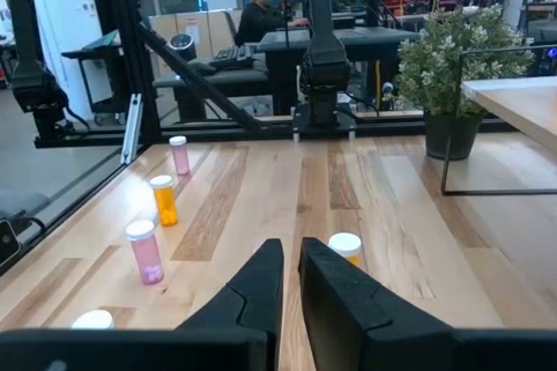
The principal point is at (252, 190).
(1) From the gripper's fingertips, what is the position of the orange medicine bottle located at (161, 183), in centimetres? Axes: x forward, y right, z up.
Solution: (35.5, -13.1, 2.7)
